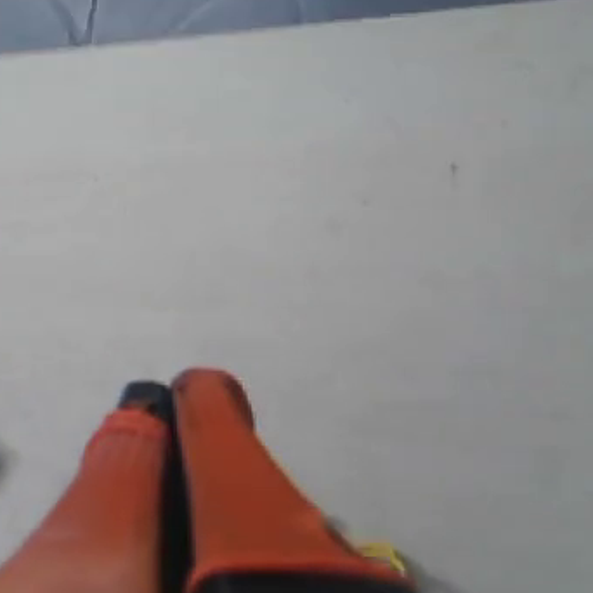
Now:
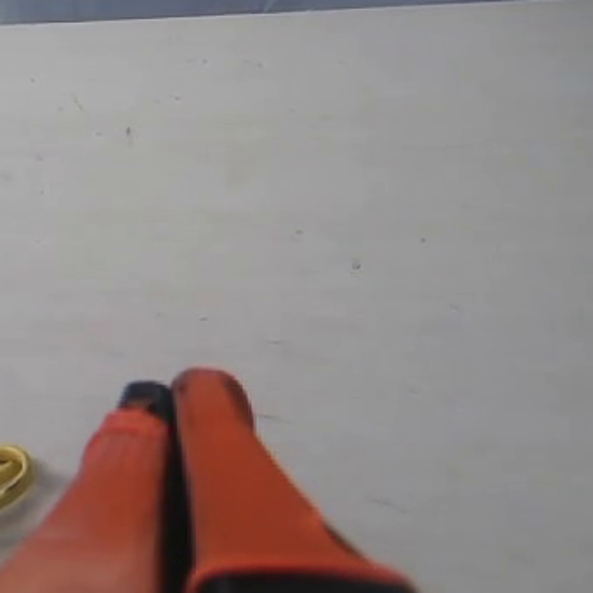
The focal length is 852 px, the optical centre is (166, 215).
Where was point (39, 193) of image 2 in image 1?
[368, 239]
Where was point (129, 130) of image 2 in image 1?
[452, 162]
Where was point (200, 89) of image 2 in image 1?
[526, 106]
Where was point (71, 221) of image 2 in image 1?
[403, 274]
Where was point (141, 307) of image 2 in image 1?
[480, 382]
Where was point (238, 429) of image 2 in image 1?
on the gripper
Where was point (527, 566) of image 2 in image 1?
out of view
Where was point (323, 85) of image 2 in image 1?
out of view
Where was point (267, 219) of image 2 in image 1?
out of view
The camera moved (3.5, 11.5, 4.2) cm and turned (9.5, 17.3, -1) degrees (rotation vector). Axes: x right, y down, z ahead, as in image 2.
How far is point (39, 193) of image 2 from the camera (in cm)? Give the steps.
In image 1: (368, 239)
Lens distortion: small
Without the rotation = (368, 239) rotated by (-9.5, -17.3, 1) degrees = (106, 382)
Shift in y = 382 - 193 = 189 px
Pixels from centre = 382 - 215 = 167 px
Depth = (focal length * move down - pixels from centre * move ahead) / shift = (852 * 11.5 - 167 * 4.2) / 189 = (9798 - 701.4) / 189 = 9096.6 / 189 = 48.1 cm
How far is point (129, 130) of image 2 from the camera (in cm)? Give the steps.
In image 1: (452, 162)
Lens distortion: small
Without the rotation = (452, 162) rotated by (-9.5, -17.3, 1) degrees = (184, 306)
Shift in y = 306 - 130 = 176 px
Pixels from centre = 306 - 215 = 91 px
Depth = (focal length * move down - pixels from centre * move ahead) / shift = (852 * 11.5 - 91 * 4.2) / 176 = (9798 - 382.2) / 176 = 9415.8 / 176 = 53.5 cm
